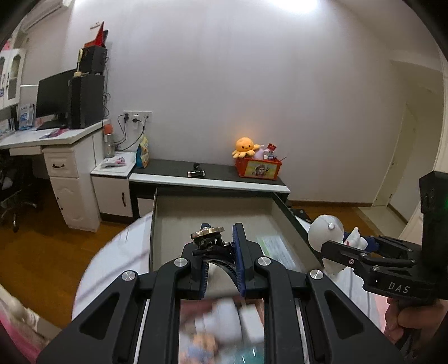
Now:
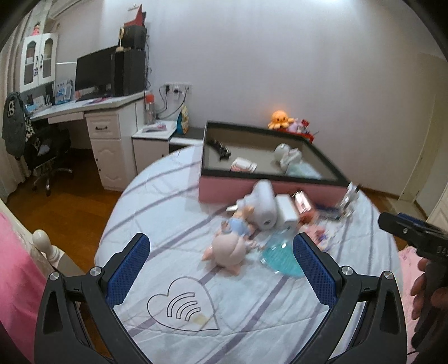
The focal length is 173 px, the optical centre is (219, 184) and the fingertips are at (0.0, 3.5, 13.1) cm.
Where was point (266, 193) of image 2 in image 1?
[228, 316]
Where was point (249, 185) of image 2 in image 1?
[208, 304]
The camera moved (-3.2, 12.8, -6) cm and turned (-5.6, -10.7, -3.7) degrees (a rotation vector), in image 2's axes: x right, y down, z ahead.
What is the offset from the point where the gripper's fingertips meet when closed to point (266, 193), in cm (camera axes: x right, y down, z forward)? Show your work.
Match in image 1: (228, 316)
Lens distortion: too large to triangulate
Depth by eye ~ 22.7 cm
Right of the camera = (x - centre x) * depth / focal length = (266 - 219) * 22.7 / 173 = 6.2 cm
Down from the camera = (y - centre y) * depth / focal length = (193 - 184) * 22.7 / 173 = 1.2 cm
From the fingertips = (right, down, depth) - fingertips = (6.2, 1.2, 22.7) - (0.0, 3.5, 13.1) = (6.2, -2.3, 9.6) cm
Would closing now pinch that exact spot? no
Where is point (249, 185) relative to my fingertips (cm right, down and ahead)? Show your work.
Match in image 1: (208, 304)
Lens distortion: too large to triangulate
Depth by eye ~ 25.0 cm
Right of the camera = (x - centre x) * depth / focal length = (249 - 219) * 25.0 / 173 = 4.3 cm
Down from the camera = (y - centre y) * depth / focal length = (185 - 184) * 25.0 / 173 = 0.1 cm
From the fingertips = (right, down, depth) - fingertips = (4.3, 0.1, 25.0) - (0.0, 3.5, 13.1) = (4.3, -3.4, 11.9) cm
Would closing now pinch that exact spot? no
